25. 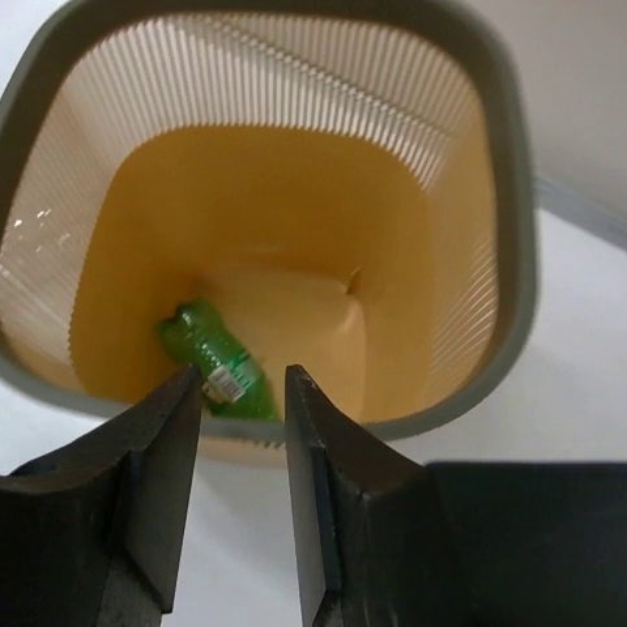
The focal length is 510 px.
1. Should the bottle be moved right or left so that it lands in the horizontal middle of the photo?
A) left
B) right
B
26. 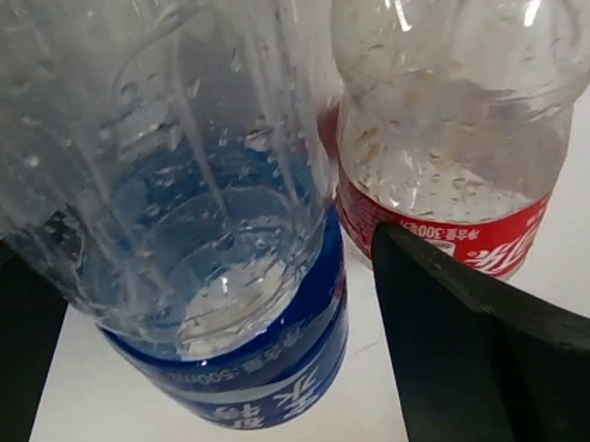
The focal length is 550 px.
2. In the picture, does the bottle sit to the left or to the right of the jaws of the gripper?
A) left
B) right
B
